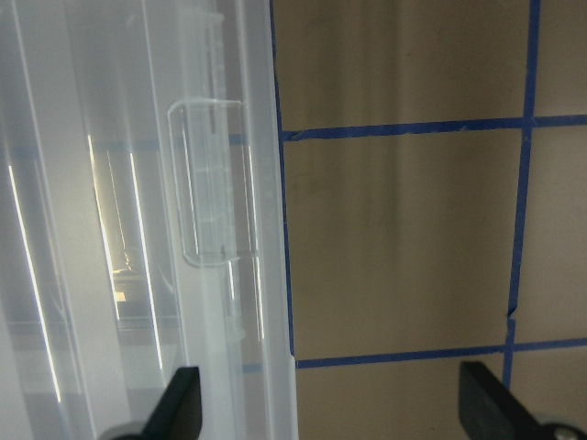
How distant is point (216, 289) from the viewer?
1.060 ft

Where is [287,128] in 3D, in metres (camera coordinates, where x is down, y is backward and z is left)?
(-0.085, -0.398, 0.007)

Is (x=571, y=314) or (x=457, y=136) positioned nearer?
(x=457, y=136)

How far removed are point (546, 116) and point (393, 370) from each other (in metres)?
0.30

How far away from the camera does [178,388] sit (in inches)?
5.05

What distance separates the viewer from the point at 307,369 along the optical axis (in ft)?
1.53

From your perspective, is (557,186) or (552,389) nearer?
(557,186)

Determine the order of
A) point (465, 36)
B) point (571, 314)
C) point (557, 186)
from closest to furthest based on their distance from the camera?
point (465, 36) < point (557, 186) < point (571, 314)

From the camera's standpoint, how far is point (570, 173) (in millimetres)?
421

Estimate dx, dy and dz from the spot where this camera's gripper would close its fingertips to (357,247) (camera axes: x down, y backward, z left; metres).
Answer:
(-0.030, -0.271, -0.051)

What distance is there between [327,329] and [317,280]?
58 millimetres

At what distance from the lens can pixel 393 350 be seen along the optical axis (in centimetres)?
46.4

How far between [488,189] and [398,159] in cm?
9.6

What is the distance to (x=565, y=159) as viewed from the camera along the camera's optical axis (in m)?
0.42

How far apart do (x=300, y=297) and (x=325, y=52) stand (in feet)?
0.79

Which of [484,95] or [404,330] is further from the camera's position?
[404,330]

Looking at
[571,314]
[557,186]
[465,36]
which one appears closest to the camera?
[465,36]

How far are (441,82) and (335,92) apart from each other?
99mm

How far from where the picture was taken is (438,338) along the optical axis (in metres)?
0.46

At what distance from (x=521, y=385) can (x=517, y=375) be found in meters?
0.01

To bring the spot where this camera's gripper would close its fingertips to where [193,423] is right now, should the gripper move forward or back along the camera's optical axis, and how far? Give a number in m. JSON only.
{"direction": "back", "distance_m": 0.025}

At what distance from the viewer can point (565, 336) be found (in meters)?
0.47

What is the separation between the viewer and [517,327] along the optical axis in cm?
46.3

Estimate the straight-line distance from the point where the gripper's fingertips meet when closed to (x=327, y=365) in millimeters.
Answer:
322

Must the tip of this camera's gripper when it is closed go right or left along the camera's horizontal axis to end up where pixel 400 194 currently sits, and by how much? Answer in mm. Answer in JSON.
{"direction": "right", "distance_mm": 91}

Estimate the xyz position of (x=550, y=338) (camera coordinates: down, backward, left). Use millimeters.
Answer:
(131, -468, -281)

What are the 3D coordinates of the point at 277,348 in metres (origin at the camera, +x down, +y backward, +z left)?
(0.079, -0.261, 0.011)
